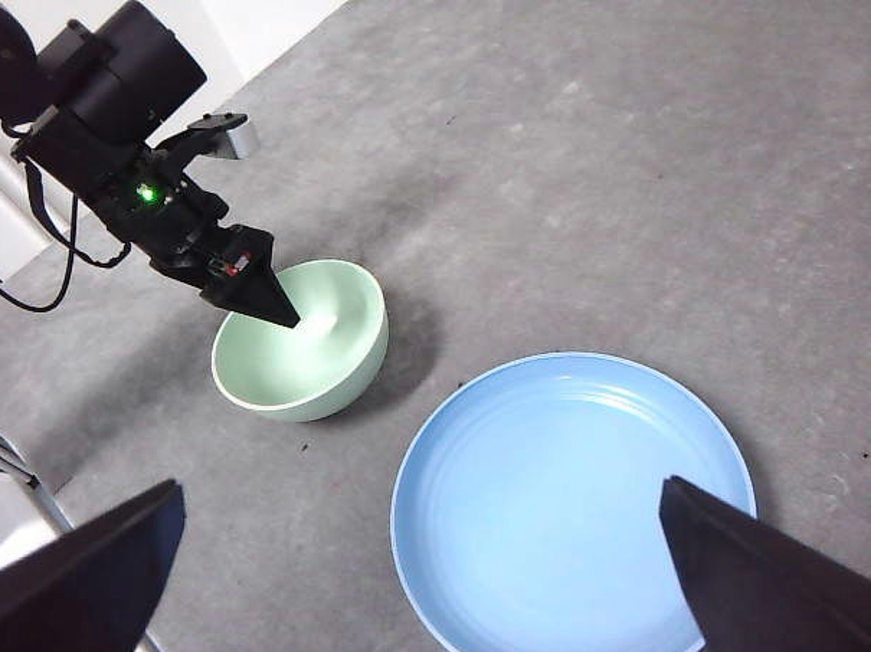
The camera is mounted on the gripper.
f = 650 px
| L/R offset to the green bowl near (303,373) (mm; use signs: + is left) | 93 |
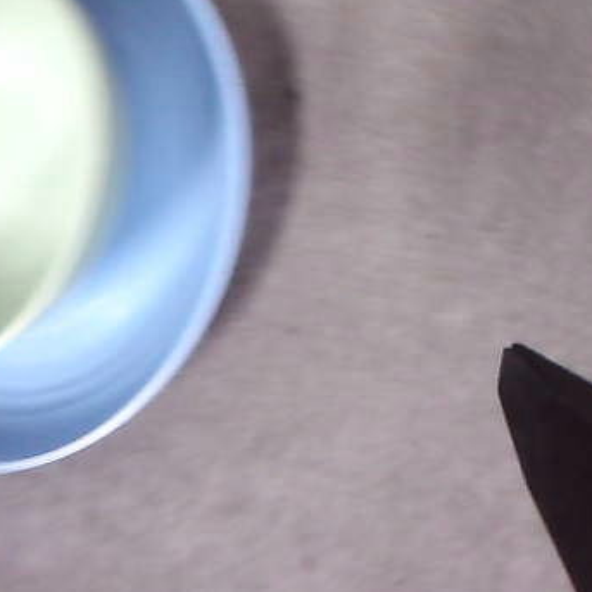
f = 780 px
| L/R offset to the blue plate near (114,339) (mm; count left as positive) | 36 |
